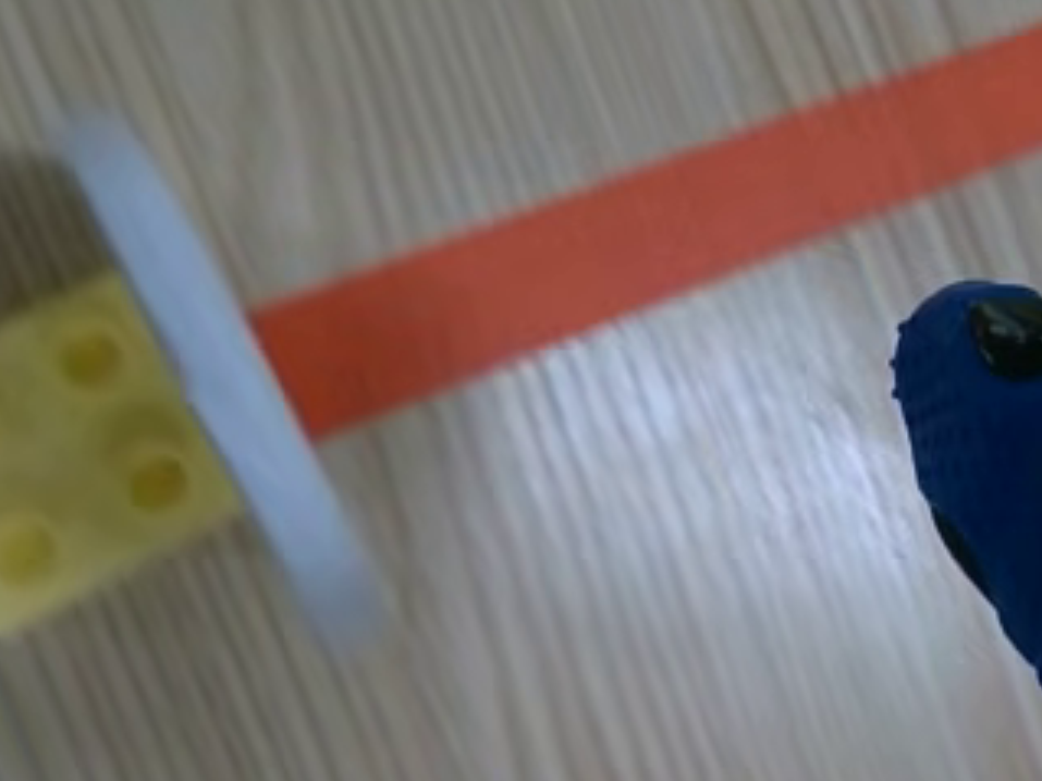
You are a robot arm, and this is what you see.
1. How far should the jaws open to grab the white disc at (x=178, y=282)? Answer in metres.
About 0.012 metres.
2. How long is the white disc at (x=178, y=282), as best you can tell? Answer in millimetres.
Somewhere around 81 millimetres.
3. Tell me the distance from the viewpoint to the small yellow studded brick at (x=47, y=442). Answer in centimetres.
About 16.2 centimetres.
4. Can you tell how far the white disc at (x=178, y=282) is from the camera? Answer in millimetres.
About 175 millimetres from the camera.
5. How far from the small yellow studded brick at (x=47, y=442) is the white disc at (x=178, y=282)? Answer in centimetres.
About 2.8 centimetres, straight-line.
